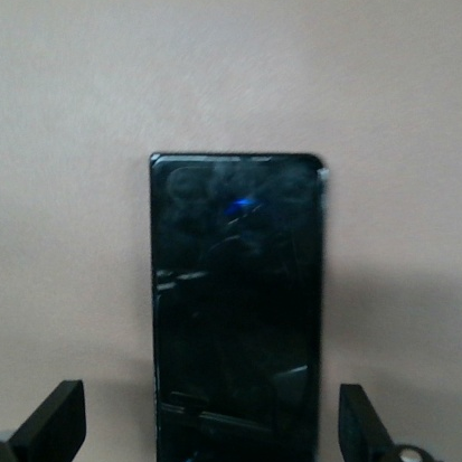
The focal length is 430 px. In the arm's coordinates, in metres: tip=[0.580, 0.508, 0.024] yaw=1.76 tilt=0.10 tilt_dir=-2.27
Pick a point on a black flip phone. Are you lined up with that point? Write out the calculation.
Black flip phone: pixel (237, 218)
Spot straight below the gripper: (222, 373)
Error right in the picture ≈ 0.008 m
Error up in the picture ≈ 0.067 m
Picture right, in the arm's axes = (cos(yaw), sin(yaw)) = (cos(1.76), sin(1.76)) = (-0.188, 0.982)
Picture up, in the arm's axes = (-sin(yaw), cos(yaw)) = (-0.982, -0.188)
Move = error right * picture right + error up * picture up = 0.008 * (-0.188, 0.982) + 0.067 * (-0.982, -0.188) = (-0.067, -0.005) m
New position = tip + move = (0.580, 0.508) + (-0.067, -0.005) = (0.513, 0.503) m
Distance to move = sqrt((-0.067)^2 + (-0.005)^2) = 0.067 m
Lined up (within 0.02 m)? 0.067 >= 0.02, so no
